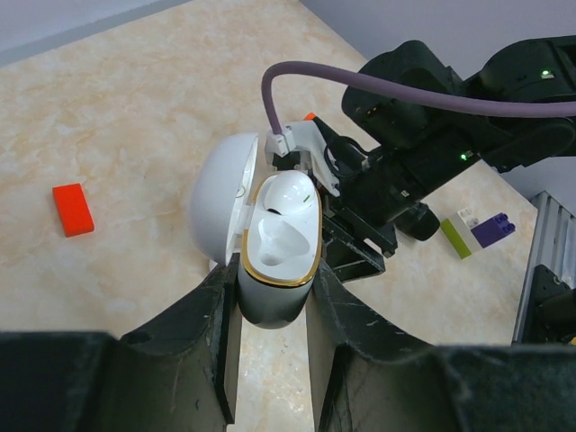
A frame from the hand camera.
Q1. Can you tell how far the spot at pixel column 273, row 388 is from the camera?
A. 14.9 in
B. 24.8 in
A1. A

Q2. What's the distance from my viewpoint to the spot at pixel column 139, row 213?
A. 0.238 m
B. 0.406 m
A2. B

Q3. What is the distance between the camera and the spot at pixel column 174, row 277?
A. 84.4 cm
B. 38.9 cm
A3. B

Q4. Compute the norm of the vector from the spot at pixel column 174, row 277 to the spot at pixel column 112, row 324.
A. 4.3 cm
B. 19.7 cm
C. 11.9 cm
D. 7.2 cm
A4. D

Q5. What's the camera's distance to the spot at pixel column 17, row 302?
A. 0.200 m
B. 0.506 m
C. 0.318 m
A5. C

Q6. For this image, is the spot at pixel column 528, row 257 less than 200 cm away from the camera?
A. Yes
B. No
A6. A

